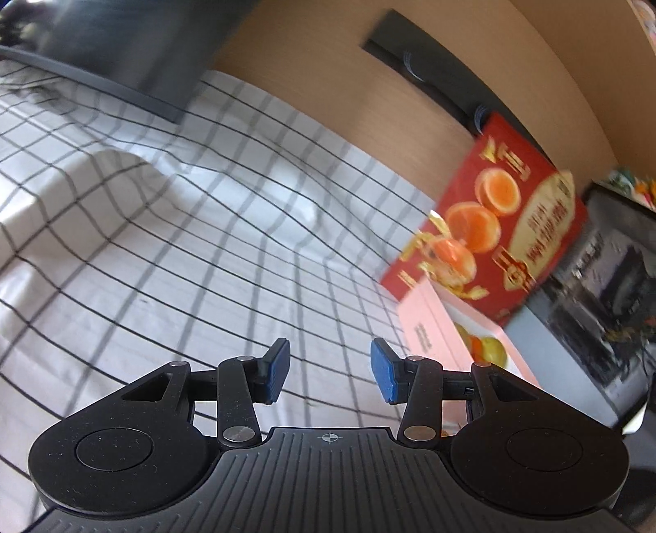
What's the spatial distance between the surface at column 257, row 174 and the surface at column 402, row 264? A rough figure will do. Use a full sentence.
A string stretched from the surface at column 257, row 174 to the surface at column 402, row 264 would measure 26 cm.

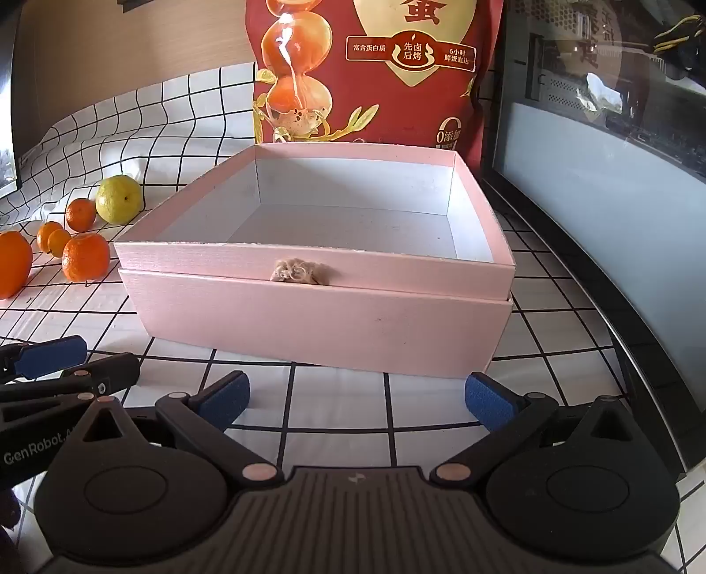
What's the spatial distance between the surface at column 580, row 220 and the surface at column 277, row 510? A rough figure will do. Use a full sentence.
A string stretched from the surface at column 580, row 220 to the surface at column 277, row 510 would measure 25 cm.

